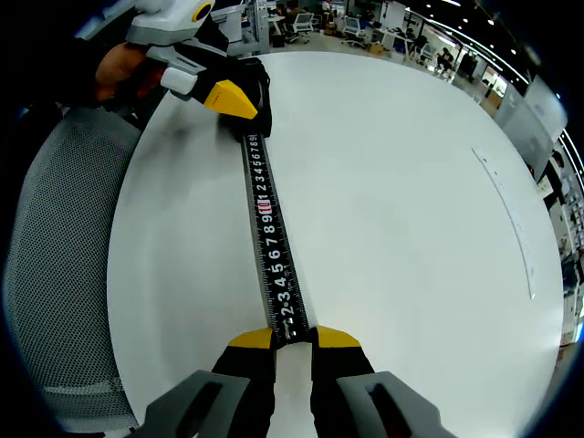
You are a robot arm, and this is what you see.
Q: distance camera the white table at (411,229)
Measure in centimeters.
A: 15.8
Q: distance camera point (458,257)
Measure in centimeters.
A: 14.7
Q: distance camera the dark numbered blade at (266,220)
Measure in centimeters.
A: 13.8
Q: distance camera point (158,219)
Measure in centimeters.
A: 15.9
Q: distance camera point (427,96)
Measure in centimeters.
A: 27.3
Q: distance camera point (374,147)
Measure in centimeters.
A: 19.3
